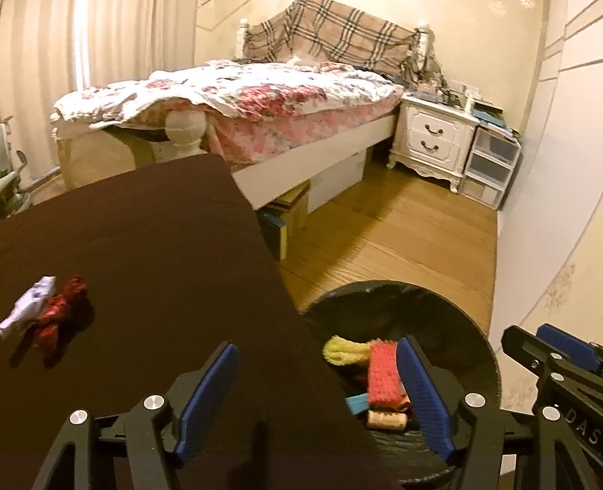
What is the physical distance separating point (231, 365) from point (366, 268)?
104.2 cm

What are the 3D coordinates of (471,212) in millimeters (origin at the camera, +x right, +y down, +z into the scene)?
(1069, -228, 1570)

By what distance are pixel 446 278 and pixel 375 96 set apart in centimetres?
97.4

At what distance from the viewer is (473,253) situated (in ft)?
4.040

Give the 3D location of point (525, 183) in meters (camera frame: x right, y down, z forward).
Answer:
(1.164, -0.359, 1.142)

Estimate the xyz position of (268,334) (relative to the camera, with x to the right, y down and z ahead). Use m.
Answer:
(-0.020, 0.053, 0.165)

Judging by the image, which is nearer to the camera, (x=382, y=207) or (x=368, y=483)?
(x=368, y=483)

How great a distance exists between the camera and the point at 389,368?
318 mm

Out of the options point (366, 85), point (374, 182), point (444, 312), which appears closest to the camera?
point (444, 312)

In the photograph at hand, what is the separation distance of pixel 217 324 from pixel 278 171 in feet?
2.737

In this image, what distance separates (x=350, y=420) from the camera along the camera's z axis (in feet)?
0.405

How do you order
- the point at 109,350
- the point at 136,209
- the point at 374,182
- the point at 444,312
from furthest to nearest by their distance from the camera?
the point at 374,182 → the point at 444,312 → the point at 136,209 → the point at 109,350

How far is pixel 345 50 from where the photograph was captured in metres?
1.906

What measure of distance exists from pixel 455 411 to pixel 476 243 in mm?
1512

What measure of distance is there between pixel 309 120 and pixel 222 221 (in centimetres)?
82.3

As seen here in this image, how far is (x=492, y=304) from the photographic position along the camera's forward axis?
0.958 metres

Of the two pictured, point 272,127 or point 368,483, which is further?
point 272,127

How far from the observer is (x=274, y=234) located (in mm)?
1066

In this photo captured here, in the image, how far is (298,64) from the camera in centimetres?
211.7

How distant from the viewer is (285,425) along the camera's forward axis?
0.122 m

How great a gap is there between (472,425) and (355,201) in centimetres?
150.1

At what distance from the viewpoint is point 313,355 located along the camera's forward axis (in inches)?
6.10

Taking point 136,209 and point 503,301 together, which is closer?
point 136,209
